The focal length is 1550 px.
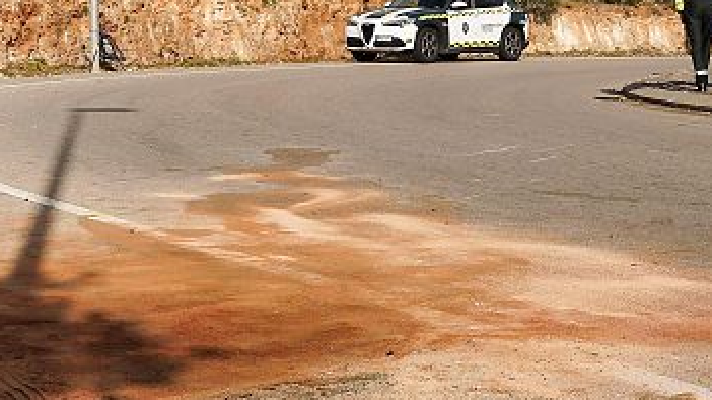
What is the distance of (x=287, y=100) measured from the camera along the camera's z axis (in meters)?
21.3

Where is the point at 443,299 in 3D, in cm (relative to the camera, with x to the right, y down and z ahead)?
(40, 45, 710)

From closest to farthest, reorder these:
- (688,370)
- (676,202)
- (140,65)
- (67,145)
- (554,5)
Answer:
(688,370), (676,202), (67,145), (140,65), (554,5)

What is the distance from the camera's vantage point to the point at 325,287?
24.3 feet

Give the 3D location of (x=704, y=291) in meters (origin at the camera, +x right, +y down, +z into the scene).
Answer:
(1.65, 0.43, 7.28)

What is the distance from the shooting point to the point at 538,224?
9.59 m

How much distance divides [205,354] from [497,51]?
108 ft

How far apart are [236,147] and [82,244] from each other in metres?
6.09

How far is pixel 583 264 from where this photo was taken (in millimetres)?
8022

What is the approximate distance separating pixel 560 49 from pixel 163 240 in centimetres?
4271

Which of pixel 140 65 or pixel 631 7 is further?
pixel 631 7

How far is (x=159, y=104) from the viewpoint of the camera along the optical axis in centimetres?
2058

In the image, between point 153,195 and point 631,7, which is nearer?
point 153,195

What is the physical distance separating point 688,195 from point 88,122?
339 inches

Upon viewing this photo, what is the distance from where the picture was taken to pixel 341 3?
46.8m

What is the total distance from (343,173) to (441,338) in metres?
6.36

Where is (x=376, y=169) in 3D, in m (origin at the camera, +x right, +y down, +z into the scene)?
(0.17, -0.25, 12.83)

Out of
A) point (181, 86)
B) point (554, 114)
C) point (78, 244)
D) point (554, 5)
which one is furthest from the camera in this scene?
point (554, 5)

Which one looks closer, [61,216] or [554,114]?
[61,216]

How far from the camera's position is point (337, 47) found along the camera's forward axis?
45909mm

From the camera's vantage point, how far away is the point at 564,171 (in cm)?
1250

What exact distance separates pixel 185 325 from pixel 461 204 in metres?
4.35

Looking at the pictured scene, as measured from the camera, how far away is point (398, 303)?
700cm
